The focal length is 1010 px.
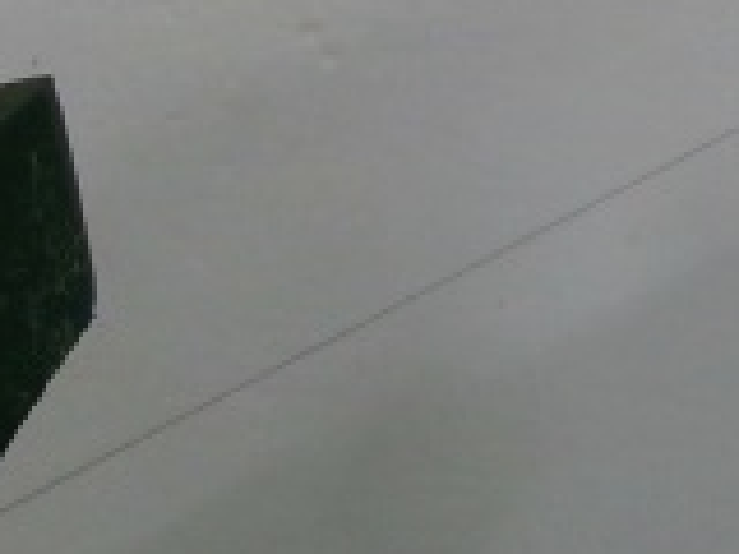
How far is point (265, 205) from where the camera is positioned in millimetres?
161

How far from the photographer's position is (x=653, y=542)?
0.448ft

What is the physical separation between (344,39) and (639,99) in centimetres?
5.3

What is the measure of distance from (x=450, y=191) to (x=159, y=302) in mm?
47

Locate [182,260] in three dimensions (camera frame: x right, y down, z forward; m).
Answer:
(-0.027, -0.003, 0.157)

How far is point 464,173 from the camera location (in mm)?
163

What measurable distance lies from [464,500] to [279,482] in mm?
25

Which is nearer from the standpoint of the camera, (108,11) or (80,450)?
(80,450)

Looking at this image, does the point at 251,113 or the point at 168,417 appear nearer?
the point at 168,417

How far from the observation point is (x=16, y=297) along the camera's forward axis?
3.36 inches

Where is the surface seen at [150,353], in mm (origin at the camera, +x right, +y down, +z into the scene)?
(-31, 11, 151)

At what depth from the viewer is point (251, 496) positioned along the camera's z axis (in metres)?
0.141

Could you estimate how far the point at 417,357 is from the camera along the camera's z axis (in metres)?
0.149

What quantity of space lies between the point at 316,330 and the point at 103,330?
3.0 centimetres

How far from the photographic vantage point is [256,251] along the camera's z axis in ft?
0.517

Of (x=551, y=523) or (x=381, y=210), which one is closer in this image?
(x=551, y=523)

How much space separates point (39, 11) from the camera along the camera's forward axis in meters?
0.178

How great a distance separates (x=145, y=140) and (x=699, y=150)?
0.300 ft

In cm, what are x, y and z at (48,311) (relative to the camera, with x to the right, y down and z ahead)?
(-2.7, 0.3, 9.0)

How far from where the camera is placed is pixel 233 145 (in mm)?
166

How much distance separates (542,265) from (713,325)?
0.028 meters
